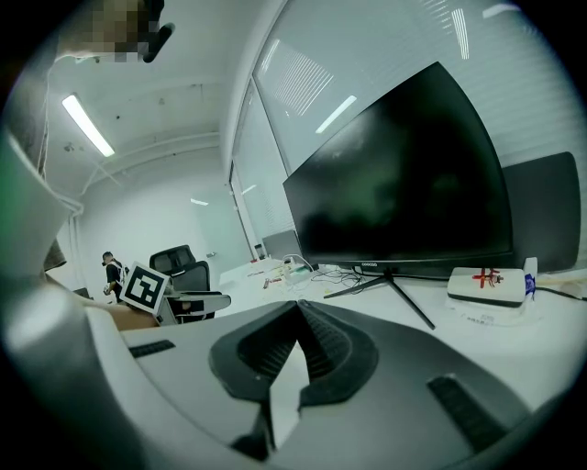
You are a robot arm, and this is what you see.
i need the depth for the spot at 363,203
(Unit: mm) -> Roughly 309 mm.
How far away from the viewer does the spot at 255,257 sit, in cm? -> Roughly 271.3 cm.
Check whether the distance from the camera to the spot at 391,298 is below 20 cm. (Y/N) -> N
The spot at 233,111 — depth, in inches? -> 52.8 in from the camera.
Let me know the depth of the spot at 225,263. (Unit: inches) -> Approximately 104.7 in.
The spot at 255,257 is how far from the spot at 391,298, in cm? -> 264.9 cm
